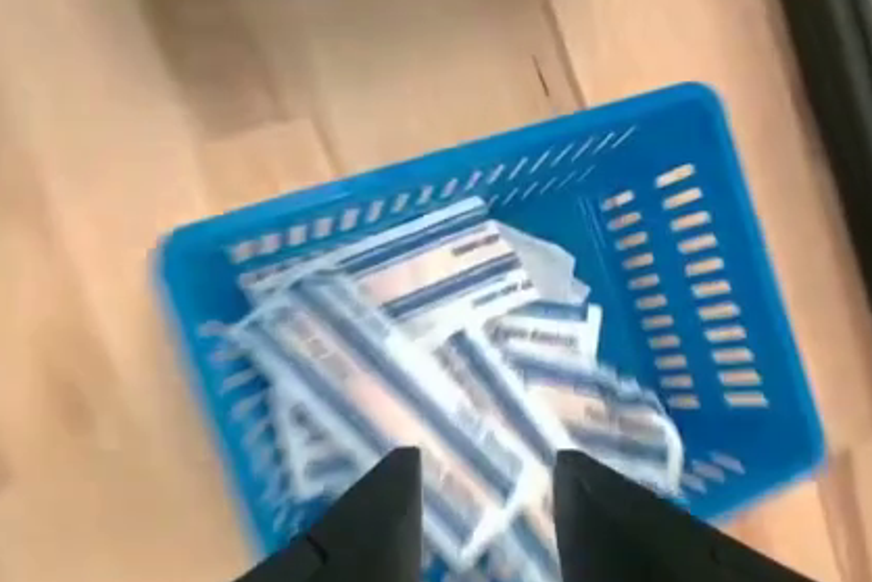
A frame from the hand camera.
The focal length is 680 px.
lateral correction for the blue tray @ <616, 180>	0.05 m right.
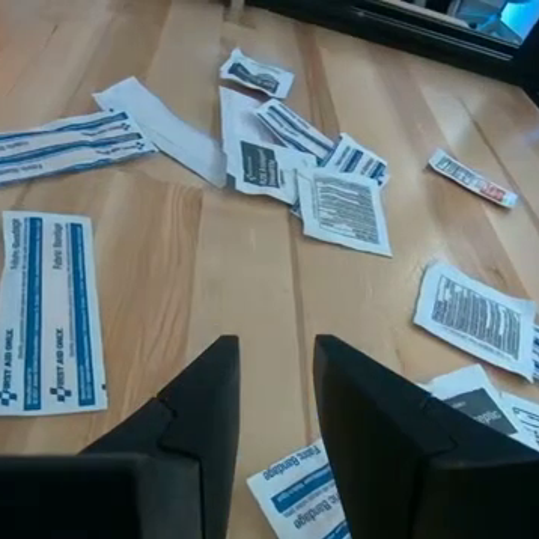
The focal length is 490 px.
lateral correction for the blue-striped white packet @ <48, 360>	0.07 m left.
